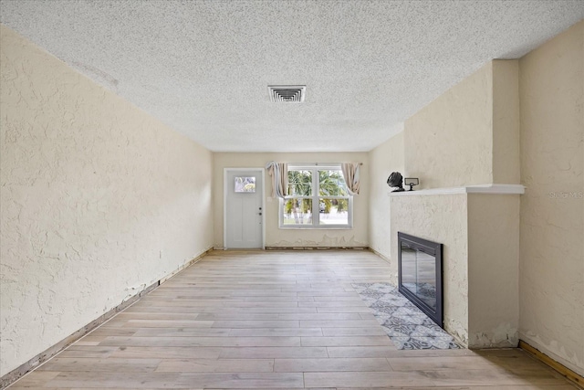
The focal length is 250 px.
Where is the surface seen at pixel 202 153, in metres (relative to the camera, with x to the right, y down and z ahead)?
(-1.89, -0.86, 5.34)

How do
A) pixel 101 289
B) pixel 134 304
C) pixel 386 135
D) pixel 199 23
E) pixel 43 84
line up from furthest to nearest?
pixel 386 135 > pixel 134 304 > pixel 101 289 > pixel 43 84 > pixel 199 23

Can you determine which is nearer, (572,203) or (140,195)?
(572,203)

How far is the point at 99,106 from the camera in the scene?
247 centimetres

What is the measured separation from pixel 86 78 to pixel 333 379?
3.21 m

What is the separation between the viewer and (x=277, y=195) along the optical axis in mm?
5965

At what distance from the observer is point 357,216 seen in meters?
6.03

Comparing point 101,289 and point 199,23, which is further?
point 101,289

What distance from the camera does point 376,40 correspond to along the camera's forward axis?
179 cm

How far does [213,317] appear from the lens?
8.60 ft

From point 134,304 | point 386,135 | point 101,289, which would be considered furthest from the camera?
point 386,135

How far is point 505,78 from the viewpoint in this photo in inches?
80.8

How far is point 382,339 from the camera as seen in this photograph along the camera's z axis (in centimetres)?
221

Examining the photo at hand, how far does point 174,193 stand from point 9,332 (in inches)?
102

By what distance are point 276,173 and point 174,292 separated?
11.1 ft

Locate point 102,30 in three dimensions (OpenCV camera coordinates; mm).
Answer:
(-1255, -1088, 1683)

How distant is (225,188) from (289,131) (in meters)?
2.63

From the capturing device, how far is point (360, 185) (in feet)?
19.7

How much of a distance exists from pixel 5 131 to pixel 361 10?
7.92ft

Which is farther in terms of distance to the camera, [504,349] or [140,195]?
[140,195]

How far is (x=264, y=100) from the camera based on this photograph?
2.82 meters

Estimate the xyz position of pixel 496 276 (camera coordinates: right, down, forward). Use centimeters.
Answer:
(167, 66, 207)

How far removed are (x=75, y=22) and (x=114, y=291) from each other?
7.98ft
